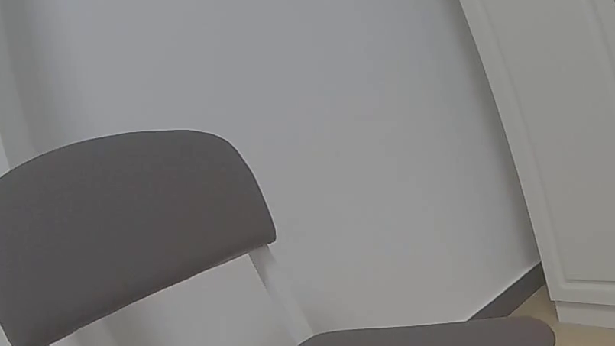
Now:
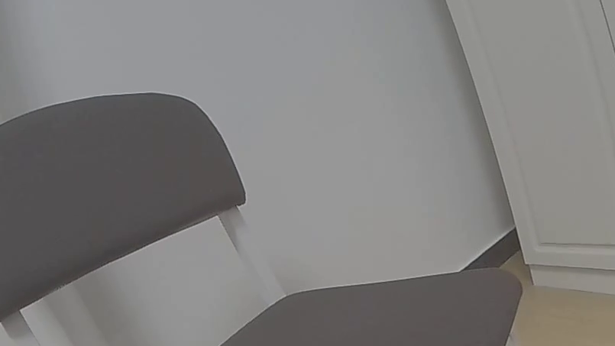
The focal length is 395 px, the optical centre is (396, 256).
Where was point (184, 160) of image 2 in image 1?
[217, 199]
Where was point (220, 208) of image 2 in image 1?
[250, 247]
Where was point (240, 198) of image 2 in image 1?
[270, 237]
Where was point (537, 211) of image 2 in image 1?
[563, 247]
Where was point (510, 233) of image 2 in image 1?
[535, 268]
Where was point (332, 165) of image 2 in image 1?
[360, 202]
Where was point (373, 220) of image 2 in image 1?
[400, 257]
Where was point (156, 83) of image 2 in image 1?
[188, 119]
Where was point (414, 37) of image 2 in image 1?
[440, 75]
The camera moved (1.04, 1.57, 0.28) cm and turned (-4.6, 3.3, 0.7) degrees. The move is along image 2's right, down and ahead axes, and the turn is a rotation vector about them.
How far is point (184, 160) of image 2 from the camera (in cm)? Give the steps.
In image 1: (217, 199)
Lens distortion: too large to triangulate
Depth ~ 49.3 cm
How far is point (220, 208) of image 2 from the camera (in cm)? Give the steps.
In image 1: (250, 247)
Lens distortion: too large to triangulate
Depth ~ 53.7 cm
